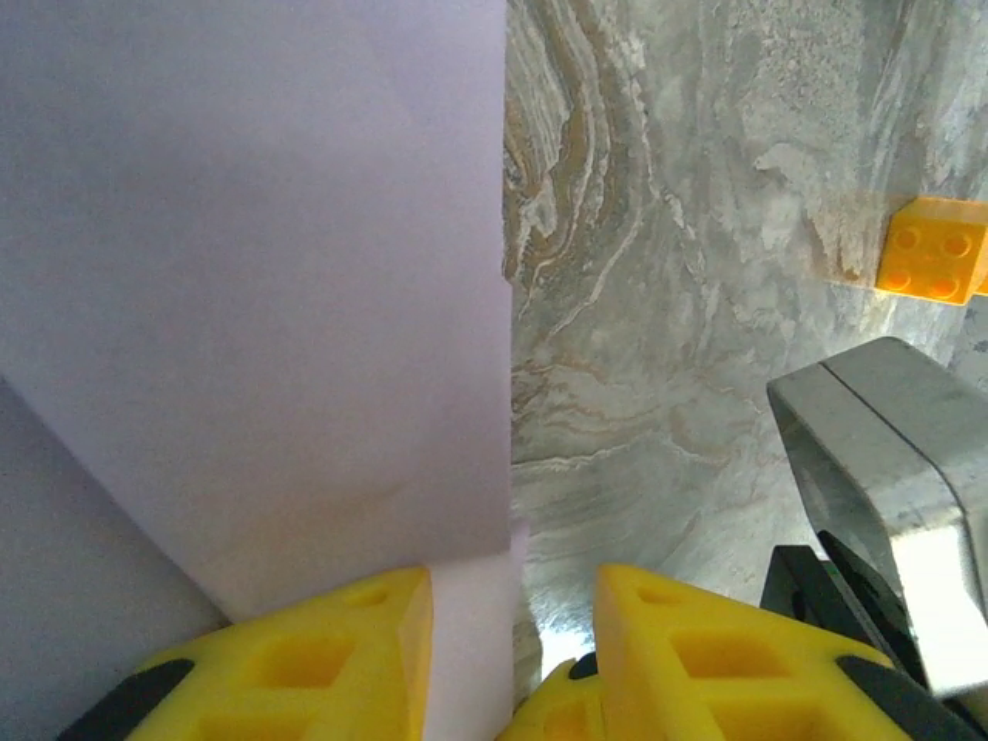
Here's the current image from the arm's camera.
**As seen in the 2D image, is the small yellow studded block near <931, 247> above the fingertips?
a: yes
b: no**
a: yes

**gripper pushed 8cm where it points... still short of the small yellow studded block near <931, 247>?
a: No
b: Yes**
b: Yes

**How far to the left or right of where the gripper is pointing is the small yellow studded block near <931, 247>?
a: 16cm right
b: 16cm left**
a: 16cm right

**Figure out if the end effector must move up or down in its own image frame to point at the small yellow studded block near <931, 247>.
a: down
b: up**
b: up

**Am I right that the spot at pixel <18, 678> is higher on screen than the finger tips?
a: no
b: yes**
a: no

